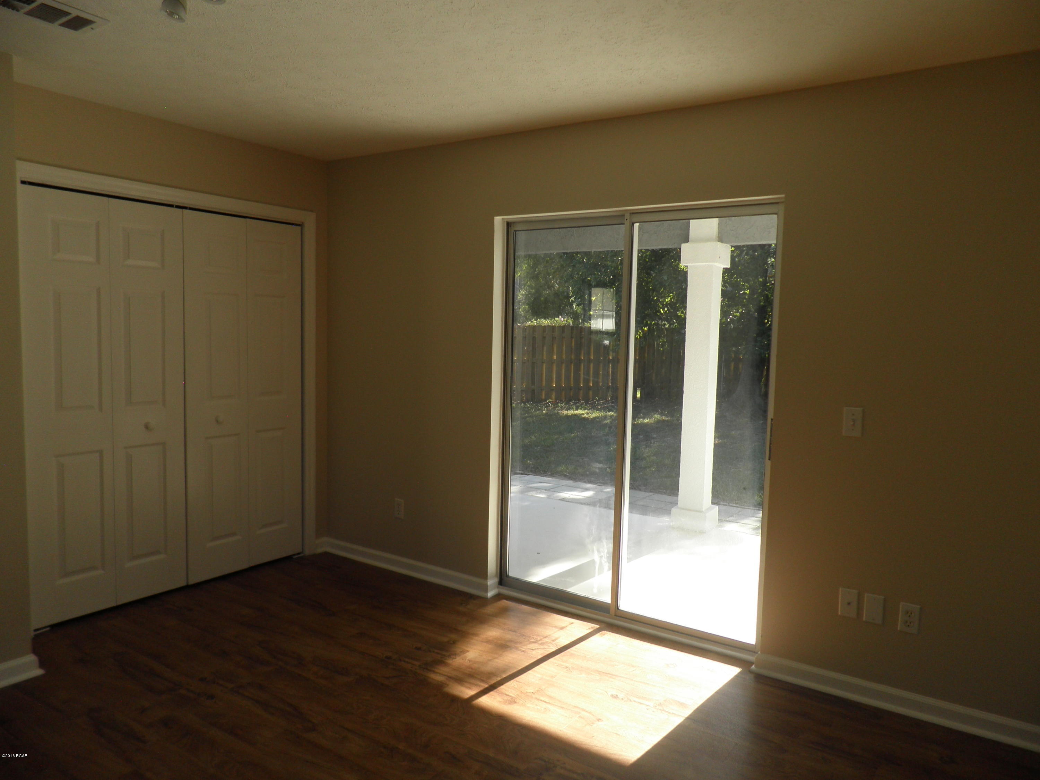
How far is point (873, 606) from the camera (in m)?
2.887
